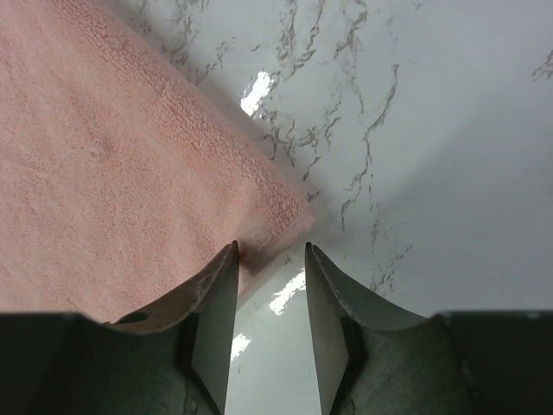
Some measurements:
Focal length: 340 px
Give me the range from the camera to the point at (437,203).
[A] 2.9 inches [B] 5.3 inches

[B]

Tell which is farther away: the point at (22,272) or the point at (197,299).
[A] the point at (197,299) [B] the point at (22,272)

[B]

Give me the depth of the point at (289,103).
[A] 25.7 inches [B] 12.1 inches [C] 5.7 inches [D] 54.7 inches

[C]

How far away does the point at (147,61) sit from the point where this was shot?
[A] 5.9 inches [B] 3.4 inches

[A]

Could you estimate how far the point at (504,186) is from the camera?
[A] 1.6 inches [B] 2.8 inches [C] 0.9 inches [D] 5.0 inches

[D]

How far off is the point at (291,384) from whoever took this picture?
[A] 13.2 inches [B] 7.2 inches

[B]

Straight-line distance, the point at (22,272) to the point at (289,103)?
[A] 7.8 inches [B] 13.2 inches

[A]

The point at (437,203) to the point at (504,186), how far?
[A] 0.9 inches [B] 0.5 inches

[A]

